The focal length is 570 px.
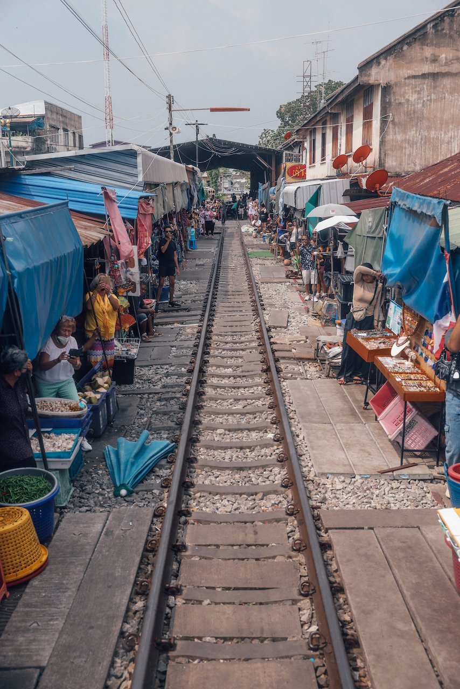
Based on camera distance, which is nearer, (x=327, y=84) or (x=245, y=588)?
(x=245, y=588)

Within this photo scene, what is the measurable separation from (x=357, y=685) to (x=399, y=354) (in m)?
5.00

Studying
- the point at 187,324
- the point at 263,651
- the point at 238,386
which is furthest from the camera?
the point at 187,324

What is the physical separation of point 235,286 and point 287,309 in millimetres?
3837

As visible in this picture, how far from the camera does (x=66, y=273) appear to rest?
7027mm

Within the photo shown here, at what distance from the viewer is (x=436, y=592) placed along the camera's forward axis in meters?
4.50

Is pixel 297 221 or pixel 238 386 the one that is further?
pixel 297 221

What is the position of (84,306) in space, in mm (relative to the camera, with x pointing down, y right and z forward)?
(-569, -2183, 8586)

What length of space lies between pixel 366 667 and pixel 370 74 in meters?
16.7

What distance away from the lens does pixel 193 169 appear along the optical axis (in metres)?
30.2

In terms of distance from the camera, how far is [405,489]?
20.0 feet

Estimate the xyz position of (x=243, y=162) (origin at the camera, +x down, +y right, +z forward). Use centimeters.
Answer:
(-1625, 122, 5106)

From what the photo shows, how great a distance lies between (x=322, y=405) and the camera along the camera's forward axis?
8469mm

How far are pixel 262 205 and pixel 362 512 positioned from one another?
126 feet

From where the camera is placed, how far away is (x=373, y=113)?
1753 centimetres

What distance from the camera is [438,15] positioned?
16156mm

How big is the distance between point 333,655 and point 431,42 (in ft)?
57.5

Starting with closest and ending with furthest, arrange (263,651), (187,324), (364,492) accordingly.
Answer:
(263,651) → (364,492) → (187,324)

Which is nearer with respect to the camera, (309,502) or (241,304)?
(309,502)

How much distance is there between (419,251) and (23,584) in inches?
210

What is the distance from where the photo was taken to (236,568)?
15.9ft

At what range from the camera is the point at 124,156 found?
13414mm

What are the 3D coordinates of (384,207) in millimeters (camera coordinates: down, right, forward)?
(-2232, 2521, 9328)
